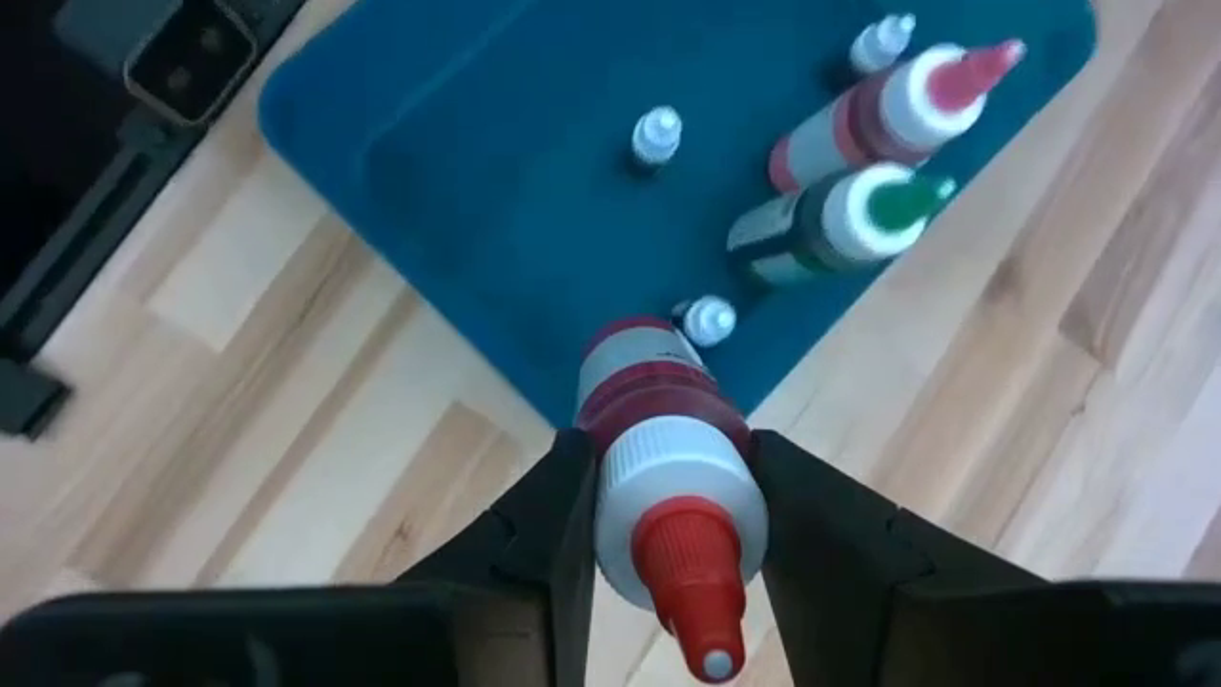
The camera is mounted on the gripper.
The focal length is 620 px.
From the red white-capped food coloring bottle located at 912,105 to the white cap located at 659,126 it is 0.086 metres.
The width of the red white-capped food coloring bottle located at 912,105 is 0.032 metres.
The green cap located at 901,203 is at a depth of 0.179 metres.
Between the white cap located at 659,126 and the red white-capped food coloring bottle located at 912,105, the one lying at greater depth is the white cap.
